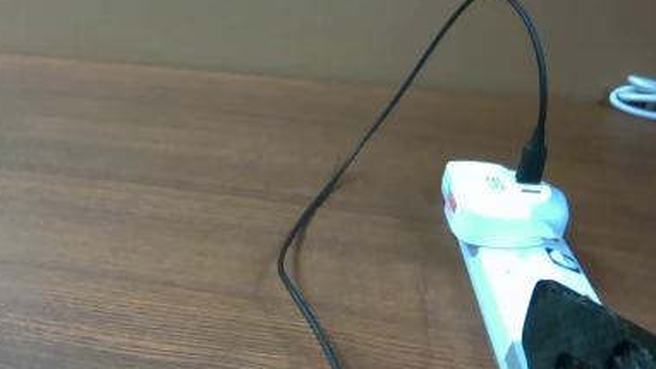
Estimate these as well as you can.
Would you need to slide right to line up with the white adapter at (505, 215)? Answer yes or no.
Yes.
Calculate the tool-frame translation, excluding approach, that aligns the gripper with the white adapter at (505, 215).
Right: 148 mm and down: 129 mm.
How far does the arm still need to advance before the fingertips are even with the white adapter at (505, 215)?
About 205 mm.
